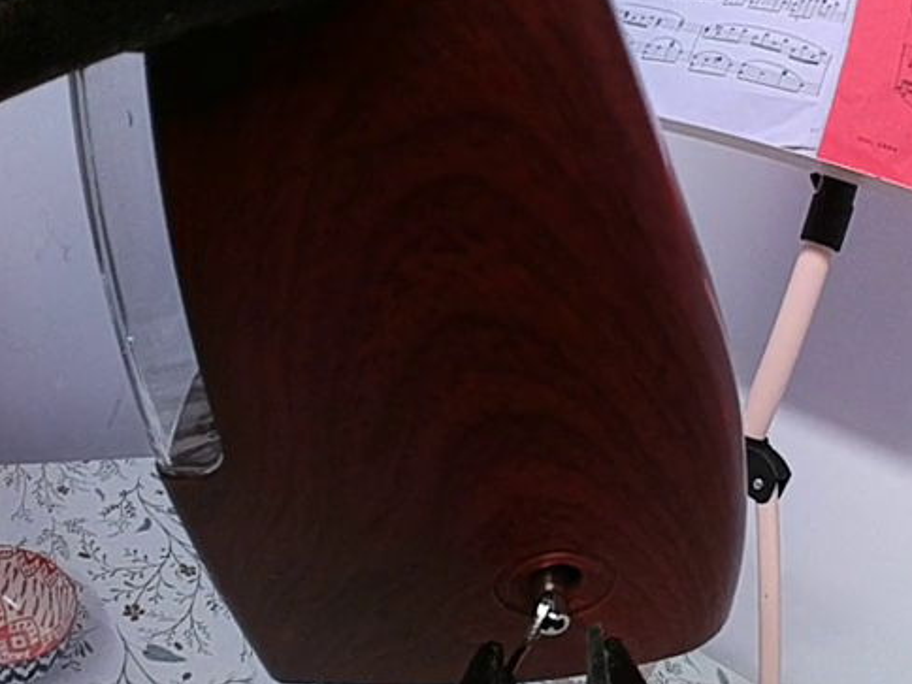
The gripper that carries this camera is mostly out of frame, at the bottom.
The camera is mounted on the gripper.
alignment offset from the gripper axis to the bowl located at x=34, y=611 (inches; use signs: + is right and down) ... (-13, 8)
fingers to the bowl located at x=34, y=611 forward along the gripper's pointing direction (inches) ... 6
